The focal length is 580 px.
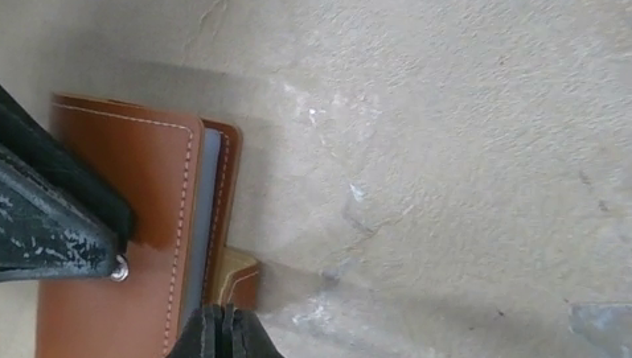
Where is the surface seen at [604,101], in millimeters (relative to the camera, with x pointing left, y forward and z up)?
(-69, 150, 19)

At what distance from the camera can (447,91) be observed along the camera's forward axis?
16.4 centimetres

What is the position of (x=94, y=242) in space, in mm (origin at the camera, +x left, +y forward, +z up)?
(62, 153, -18)

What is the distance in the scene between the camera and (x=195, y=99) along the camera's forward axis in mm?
195

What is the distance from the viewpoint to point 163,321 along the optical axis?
6.86 inches

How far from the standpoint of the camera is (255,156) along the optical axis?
188mm

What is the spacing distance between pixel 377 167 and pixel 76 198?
0.089 m

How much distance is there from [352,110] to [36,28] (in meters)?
0.139

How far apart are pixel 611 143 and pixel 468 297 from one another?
2.10 inches

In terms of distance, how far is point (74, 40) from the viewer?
0.214m

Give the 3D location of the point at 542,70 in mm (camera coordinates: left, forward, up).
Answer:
(-56, 155, 27)

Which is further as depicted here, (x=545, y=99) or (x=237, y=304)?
(x=237, y=304)

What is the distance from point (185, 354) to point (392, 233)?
0.298ft

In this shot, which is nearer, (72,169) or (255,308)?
(72,169)

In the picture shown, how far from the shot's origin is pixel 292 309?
0.617ft

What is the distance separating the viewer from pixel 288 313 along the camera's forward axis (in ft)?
0.619

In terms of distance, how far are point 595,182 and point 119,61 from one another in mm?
158

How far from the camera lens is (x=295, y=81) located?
0.592 ft

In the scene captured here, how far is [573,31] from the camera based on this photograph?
15.2 centimetres
